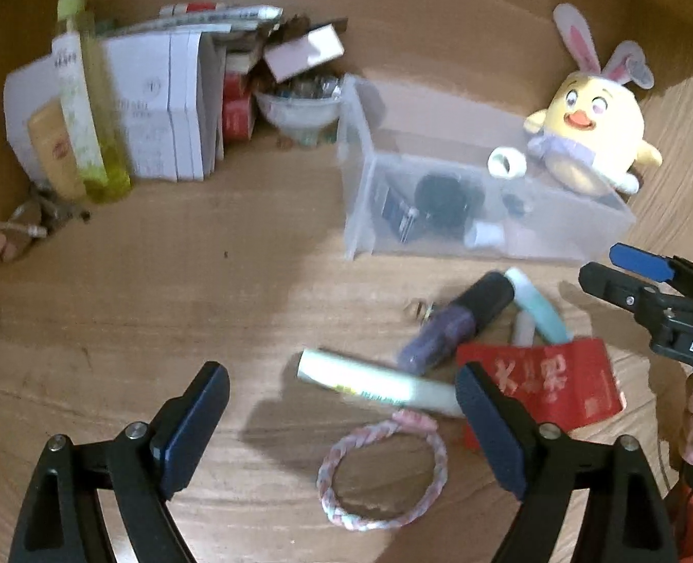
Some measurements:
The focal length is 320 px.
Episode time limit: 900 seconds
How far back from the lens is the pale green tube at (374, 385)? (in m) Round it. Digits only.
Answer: 0.15
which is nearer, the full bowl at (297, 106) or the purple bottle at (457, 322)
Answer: purple bottle
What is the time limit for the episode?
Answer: The episode time limit is 900 seconds.
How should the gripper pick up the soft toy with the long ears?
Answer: Close gently around its body rather than pulling on the ears, so the toy isn't torn or squashed.
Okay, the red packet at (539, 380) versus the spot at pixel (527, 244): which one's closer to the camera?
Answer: red packet at (539, 380)
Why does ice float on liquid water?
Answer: Ice is less dense than liquid water because its molecules spread out into an open structure when it freezes.
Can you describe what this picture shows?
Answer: Dark gripper jaws reach over a wooden surface scattered with small items, with a clear plastic bin, a plush toy and some other clutter towards the back.
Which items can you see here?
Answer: There is a clear plastic bin, a plush toy with bunny ears, a braided loop, a red packet, a pale tube, a purple and black cylindrical object, a bottle of yellowish liquid, a bowl and some white boxes or papers.
